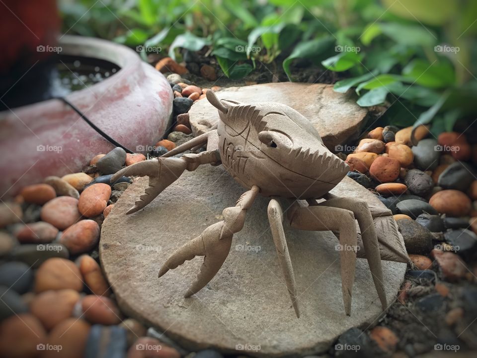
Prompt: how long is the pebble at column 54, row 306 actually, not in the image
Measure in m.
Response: about 0.041 meters

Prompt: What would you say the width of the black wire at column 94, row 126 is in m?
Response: about 0.005 meters

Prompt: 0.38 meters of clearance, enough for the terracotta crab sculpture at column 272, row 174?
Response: yes

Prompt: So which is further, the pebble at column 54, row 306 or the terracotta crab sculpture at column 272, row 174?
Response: the terracotta crab sculpture

